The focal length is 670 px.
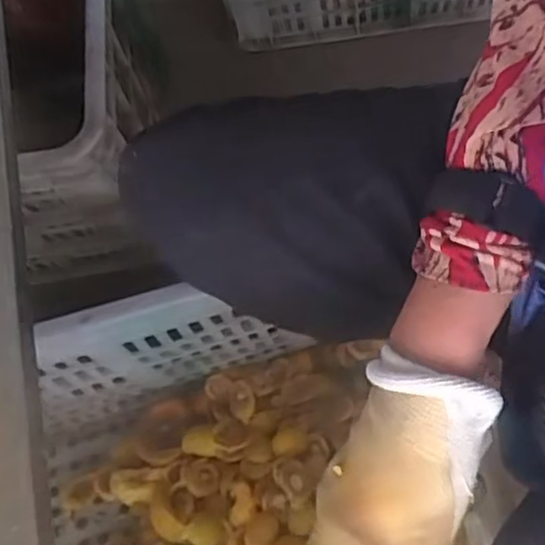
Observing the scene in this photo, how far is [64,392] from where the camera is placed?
644 millimetres

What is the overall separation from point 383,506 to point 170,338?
13.02 inches

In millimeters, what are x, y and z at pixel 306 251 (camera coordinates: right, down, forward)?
(20, -13, 371)

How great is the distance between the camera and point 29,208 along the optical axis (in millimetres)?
718

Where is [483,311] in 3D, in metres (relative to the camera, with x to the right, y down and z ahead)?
(0.096, 0.018, 0.297)

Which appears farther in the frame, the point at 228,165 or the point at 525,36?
the point at 228,165

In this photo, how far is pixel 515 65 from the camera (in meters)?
0.290

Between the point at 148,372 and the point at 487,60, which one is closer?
the point at 487,60

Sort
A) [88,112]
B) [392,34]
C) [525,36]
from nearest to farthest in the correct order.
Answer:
[525,36] < [88,112] < [392,34]

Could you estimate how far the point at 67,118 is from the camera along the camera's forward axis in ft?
2.650

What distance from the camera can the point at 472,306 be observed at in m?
0.296

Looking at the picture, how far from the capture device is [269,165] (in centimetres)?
36.6

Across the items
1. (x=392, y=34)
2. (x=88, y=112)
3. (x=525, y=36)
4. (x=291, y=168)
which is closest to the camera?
(x=525, y=36)

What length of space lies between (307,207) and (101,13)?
41.6 cm

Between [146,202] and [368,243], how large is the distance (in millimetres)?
118

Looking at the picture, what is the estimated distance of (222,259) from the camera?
38.3cm

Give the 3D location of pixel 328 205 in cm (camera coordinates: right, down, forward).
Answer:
(3.2, -3.6, 36.0)

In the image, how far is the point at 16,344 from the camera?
1.184 feet

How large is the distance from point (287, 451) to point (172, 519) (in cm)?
12.6

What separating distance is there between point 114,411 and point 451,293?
0.554 m

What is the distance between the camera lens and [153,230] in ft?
1.235

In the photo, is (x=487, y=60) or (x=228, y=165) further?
(x=228, y=165)

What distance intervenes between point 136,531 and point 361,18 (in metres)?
0.684
